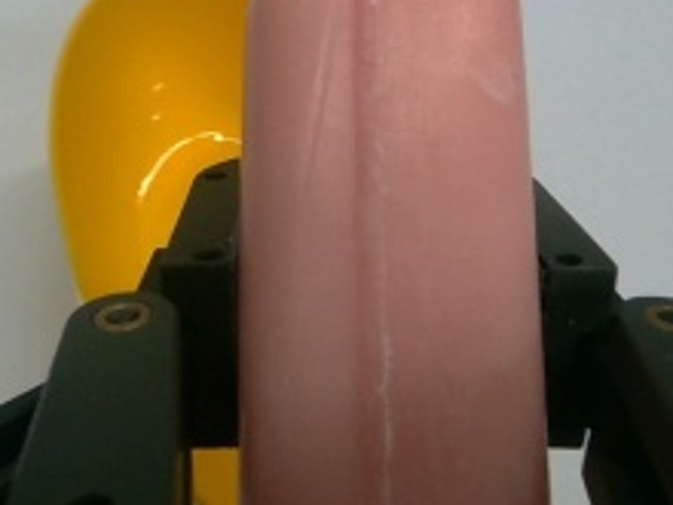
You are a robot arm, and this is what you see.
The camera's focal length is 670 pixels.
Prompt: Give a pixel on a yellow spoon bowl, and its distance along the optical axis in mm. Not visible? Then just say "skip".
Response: 133,154, 141 mm

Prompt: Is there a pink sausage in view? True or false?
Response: True

